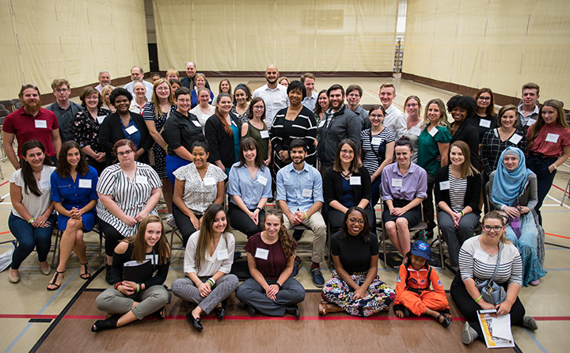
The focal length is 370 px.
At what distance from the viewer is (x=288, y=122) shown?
4.52m

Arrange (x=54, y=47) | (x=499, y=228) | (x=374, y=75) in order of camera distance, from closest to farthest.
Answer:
(x=499, y=228)
(x=54, y=47)
(x=374, y=75)

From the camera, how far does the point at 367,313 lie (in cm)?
334

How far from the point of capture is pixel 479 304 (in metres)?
3.21

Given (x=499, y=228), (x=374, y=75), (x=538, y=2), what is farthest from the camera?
(x=374, y=75)

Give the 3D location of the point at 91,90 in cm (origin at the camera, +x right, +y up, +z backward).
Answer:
(-246, 109, -474)

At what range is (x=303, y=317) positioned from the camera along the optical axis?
3363 mm

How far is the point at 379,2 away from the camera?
793 inches

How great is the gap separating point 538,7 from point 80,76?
1465cm

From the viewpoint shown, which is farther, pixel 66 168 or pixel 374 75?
pixel 374 75

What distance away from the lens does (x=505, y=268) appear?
3244 millimetres

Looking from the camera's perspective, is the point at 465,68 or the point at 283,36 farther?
the point at 283,36

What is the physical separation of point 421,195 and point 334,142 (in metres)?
1.19

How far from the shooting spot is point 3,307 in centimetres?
344

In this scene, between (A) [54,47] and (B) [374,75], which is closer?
(A) [54,47]

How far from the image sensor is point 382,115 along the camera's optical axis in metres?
4.54

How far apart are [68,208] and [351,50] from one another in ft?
63.7

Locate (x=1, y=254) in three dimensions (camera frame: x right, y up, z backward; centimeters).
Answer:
(-325, -89, -427)

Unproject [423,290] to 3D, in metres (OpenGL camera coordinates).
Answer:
(1.25, -1.03, -3.39)

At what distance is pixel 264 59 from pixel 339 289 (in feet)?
62.4

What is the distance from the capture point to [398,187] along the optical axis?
4.20 m

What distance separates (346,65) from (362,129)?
17576mm

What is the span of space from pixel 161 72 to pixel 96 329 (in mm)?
20274
